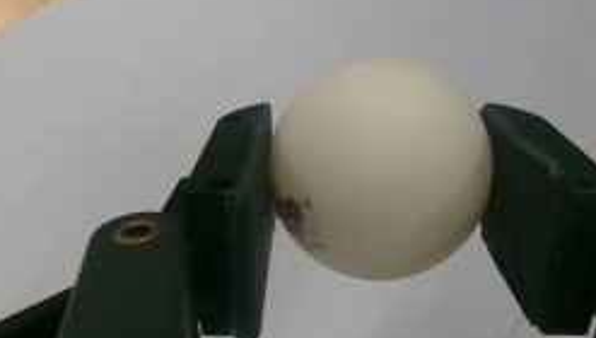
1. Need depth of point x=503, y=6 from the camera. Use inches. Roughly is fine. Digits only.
13
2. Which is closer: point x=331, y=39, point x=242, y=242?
point x=242, y=242
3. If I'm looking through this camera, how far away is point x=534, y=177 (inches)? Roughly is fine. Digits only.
3
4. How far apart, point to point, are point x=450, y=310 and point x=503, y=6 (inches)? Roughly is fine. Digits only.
8
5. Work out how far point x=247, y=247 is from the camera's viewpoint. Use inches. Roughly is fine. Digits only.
3
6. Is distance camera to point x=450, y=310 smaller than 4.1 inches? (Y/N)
N
